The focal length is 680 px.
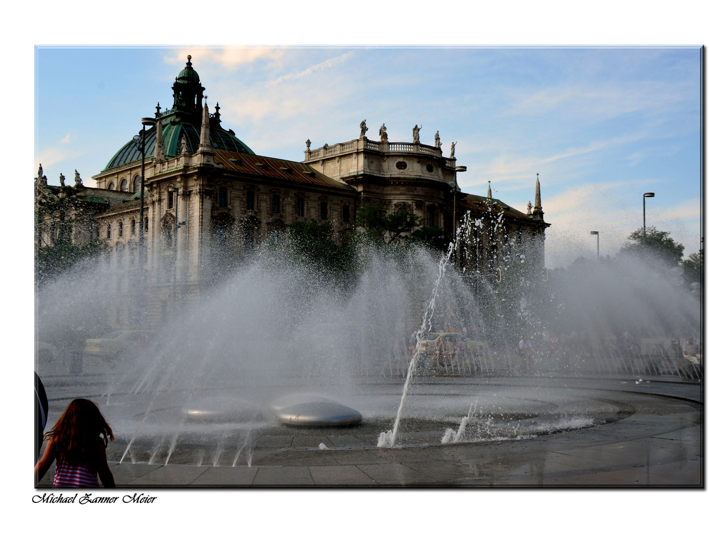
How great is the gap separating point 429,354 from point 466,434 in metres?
19.8

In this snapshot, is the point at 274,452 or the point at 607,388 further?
the point at 607,388

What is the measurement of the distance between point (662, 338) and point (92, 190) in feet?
212

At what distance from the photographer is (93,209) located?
6459 cm

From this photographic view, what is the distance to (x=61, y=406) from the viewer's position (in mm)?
14051

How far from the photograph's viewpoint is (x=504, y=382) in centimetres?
2071

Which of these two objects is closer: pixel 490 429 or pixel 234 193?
pixel 490 429

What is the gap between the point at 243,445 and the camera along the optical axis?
9.60m

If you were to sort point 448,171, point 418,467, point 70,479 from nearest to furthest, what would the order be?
point 70,479 < point 418,467 < point 448,171

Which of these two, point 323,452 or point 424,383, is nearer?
point 323,452

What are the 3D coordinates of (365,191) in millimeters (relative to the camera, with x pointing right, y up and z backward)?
(987, 7309, -66181)

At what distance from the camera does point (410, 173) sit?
6771 cm

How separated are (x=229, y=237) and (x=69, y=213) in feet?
90.2

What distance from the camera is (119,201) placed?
7884 cm

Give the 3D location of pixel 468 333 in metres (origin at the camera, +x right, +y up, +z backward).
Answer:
(5.60, -3.29, -33.42)

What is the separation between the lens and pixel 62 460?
5.33 meters

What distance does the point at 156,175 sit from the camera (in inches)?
2429

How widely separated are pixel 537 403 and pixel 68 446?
11.3 m

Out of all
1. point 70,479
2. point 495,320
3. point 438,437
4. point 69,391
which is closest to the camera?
point 70,479

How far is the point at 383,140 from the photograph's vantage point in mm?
68392

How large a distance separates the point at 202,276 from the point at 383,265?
1488cm

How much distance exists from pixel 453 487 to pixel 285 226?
5320cm

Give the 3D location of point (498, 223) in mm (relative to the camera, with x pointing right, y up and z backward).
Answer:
(14167, 4254, -66841)
